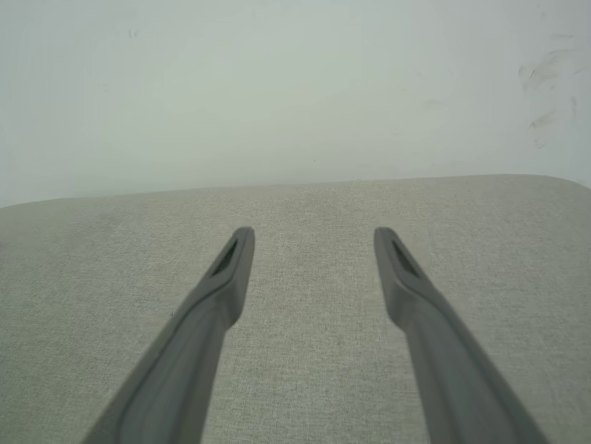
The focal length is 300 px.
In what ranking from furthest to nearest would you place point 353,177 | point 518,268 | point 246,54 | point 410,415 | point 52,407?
point 353,177 > point 246,54 > point 518,268 > point 52,407 > point 410,415

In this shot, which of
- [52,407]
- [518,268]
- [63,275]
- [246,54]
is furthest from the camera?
[246,54]

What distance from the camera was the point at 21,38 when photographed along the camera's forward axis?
1.965ft

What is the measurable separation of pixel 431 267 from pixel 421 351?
0.238 meters

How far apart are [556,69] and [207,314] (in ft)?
2.277

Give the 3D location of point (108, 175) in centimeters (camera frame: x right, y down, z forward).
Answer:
(-46.7, -11.7, 75.8)

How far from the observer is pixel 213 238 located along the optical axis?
0.369 meters

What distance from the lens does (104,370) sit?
244 millimetres

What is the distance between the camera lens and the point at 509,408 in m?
0.050

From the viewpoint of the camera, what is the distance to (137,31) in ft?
1.840

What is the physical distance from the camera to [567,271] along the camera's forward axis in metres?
0.260

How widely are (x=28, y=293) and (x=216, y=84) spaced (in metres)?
0.458

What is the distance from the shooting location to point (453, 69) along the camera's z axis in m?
0.514

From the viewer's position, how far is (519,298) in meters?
0.244

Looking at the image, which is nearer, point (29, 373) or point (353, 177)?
point (29, 373)

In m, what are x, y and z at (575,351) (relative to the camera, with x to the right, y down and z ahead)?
(0.205, 0.095, 0.202)

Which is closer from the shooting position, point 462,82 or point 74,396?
point 74,396

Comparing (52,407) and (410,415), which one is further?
(52,407)

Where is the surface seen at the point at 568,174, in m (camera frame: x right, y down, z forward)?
(0.565, -0.099, 0.579)

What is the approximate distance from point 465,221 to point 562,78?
0.405m

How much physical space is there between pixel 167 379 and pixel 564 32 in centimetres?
70.7

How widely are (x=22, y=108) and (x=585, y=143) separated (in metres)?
1.212

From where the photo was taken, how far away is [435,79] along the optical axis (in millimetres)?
527
